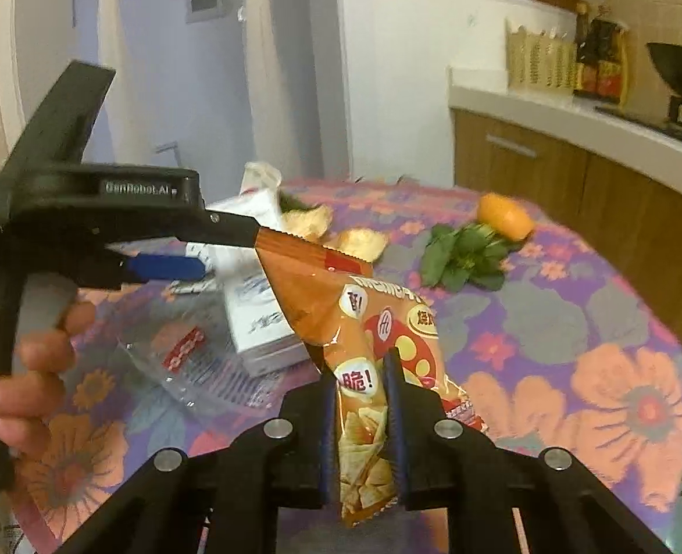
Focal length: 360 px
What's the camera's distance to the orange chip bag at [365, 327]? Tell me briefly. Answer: The depth is 11.8 cm.
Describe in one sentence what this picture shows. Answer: Black grippers, one of them held by a hand, grasp an orange snack bag above a table with a colorful floral cloth, with food and packaging on it and a kitchen counter behind.
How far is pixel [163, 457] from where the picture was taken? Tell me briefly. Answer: Maybe 6.5 cm.
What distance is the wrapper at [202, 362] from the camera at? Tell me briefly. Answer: It's roughly 23.2 cm from the lens.
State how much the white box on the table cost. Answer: Can't tell from the photo.
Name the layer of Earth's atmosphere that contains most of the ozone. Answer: The stratosphere.
